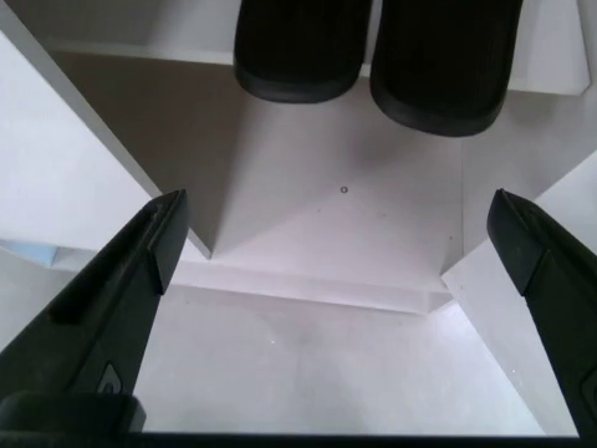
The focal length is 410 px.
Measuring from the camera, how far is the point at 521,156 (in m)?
0.30

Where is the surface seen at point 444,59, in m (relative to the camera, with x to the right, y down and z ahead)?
(0.075, -0.084, 0.203)

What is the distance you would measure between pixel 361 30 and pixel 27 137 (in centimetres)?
17.9

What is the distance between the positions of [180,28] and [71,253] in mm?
421

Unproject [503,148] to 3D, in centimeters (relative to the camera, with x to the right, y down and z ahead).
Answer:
(17.0, -6.3, 33.0)

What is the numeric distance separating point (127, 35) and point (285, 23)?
0.308ft

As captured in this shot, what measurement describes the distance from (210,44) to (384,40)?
96 mm

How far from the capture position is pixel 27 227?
371mm

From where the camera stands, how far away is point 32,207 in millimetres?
315

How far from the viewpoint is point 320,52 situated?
0.705 feet

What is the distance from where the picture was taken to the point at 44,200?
0.30 metres

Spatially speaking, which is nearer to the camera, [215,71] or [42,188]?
[42,188]

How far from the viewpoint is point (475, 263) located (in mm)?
328

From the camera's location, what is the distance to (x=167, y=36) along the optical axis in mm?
231

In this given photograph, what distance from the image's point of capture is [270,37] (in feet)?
0.71

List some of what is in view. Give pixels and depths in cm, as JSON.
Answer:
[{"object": "heels", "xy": [297, 56], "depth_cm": 21.5}]
